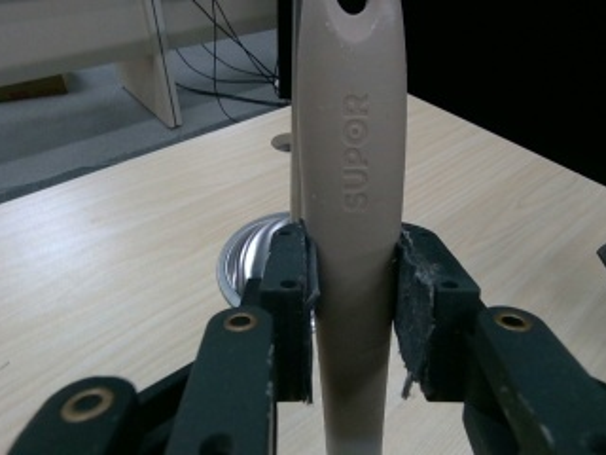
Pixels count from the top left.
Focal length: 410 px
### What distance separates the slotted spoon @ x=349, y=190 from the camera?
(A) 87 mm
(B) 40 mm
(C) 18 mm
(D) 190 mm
A

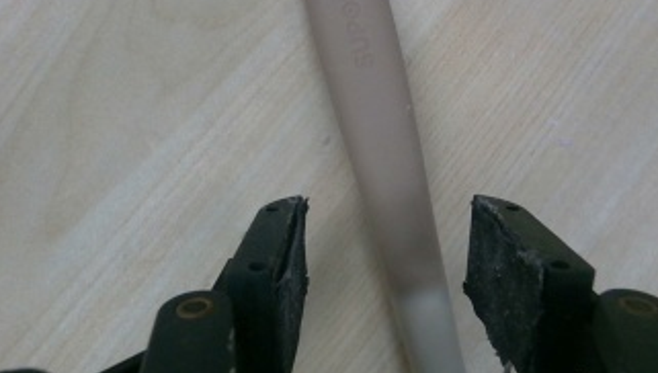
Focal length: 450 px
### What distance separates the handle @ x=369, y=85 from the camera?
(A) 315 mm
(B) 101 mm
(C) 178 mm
B

